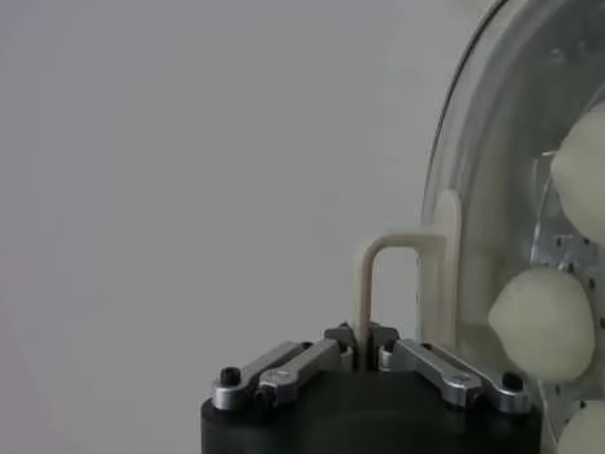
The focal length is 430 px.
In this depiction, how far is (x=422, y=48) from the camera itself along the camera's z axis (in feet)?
1.538

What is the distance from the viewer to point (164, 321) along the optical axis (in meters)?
0.487

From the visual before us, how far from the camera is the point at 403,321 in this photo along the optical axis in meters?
0.491

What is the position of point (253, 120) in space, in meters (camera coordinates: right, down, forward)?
(-0.053, -0.117, 0.476)

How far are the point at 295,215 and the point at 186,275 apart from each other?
13.7cm

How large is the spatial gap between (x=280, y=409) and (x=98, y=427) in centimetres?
44.4

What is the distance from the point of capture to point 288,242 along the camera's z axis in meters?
0.486

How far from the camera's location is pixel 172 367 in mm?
490

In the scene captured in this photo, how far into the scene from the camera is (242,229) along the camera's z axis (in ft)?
1.585

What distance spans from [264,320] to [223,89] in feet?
0.851

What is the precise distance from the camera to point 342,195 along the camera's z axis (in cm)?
48.4

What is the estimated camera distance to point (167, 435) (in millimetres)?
494

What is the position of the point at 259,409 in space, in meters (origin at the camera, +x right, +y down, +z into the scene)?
(-0.014, 0.060, 0.142)

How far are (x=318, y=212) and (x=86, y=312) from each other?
0.900 ft

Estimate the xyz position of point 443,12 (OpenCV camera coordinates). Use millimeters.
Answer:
(159, -242, 466)

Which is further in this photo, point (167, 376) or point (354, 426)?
point (167, 376)

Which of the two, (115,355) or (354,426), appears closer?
(354,426)

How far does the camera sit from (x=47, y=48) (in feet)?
1.550

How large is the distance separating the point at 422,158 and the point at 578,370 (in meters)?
0.294

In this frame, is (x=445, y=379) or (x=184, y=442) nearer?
(x=445, y=379)

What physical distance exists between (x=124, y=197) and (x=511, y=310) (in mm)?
400
